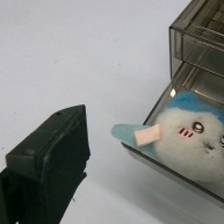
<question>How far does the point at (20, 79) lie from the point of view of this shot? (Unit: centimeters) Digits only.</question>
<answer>30.9</answer>
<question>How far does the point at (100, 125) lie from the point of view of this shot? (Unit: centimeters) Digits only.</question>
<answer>25.6</answer>
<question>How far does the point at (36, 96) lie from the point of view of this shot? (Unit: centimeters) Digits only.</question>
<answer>29.1</answer>
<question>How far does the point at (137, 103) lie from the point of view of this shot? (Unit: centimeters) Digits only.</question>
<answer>25.9</answer>
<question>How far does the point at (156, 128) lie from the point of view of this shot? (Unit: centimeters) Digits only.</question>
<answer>15.9</answer>
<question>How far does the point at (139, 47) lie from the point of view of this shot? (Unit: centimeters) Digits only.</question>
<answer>29.7</answer>
